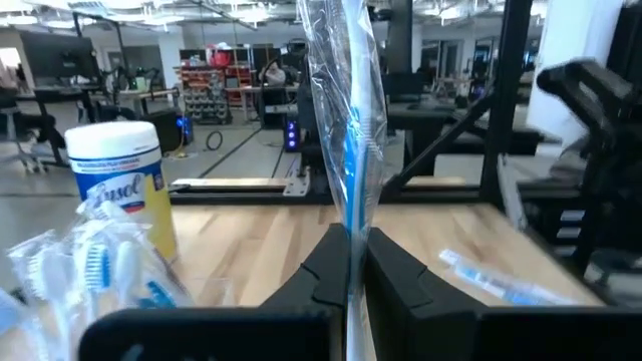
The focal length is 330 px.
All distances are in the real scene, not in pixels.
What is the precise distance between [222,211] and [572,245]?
761 mm

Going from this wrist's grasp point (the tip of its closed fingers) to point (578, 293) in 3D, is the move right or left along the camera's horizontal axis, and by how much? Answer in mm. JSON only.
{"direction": "right", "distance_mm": 319}

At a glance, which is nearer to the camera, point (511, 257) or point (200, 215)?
point (511, 257)

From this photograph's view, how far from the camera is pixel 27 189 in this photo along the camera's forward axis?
3071mm

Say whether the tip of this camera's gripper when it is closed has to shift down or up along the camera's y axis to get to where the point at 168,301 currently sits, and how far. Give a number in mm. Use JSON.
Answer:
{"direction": "down", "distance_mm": 78}

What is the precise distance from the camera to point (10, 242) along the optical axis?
7.052ft

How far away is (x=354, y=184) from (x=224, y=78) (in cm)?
478.3

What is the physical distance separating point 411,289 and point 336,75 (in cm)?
7.6

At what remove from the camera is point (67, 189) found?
3061 mm

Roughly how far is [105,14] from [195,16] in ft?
3.461

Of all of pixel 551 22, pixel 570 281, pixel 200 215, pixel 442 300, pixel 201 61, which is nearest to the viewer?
pixel 442 300

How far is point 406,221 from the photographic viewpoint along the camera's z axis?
2.040 feet

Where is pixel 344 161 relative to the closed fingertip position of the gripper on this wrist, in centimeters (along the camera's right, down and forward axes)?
(-0.3, -2.6, -0.1)

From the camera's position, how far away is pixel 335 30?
111mm

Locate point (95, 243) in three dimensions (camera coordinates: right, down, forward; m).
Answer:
(-0.156, 0.041, 0.219)

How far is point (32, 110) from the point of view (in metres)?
3.359

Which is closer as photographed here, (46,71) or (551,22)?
(551,22)

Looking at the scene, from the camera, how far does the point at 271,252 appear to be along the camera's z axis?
1.728 ft

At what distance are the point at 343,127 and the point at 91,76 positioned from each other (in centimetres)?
437.3

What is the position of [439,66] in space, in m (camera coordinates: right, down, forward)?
(1.336, -1.344, 3.728)

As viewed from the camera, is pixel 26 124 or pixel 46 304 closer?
pixel 46 304

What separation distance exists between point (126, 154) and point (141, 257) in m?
0.229

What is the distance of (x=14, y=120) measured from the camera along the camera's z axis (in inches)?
129.36

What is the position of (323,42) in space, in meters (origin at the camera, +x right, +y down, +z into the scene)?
(0.000, -0.049, 0.113)

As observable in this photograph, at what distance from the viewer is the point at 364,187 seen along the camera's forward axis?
0.105 m

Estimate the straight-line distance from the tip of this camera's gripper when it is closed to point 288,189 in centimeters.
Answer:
62.7

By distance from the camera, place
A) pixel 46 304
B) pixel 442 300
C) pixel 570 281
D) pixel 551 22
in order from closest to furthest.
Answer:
pixel 442 300
pixel 46 304
pixel 570 281
pixel 551 22
